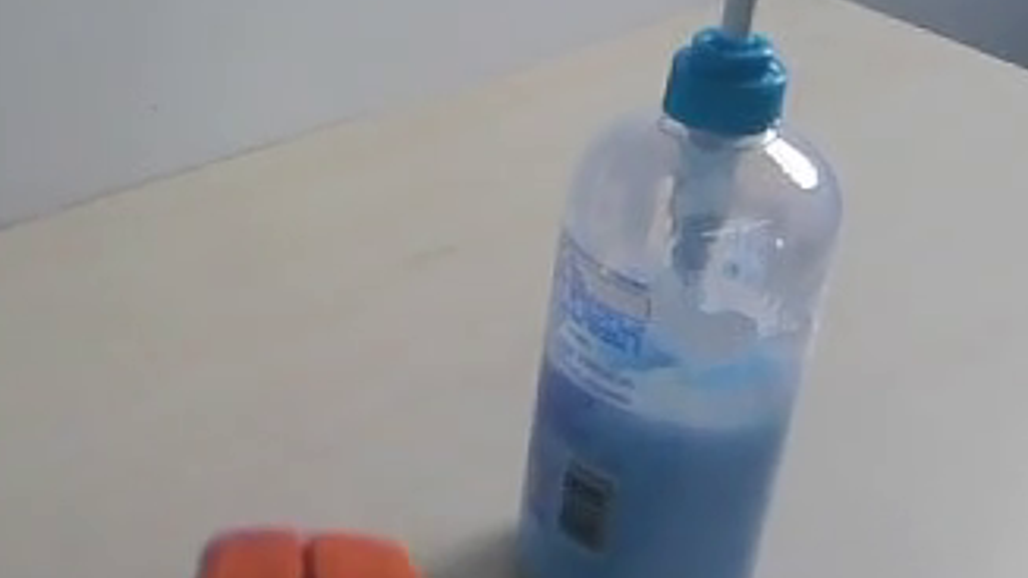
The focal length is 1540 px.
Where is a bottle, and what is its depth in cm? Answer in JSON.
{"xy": [702, 212], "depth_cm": 46.4}
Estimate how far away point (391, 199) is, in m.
0.81
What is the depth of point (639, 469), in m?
0.50
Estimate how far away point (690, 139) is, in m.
0.47
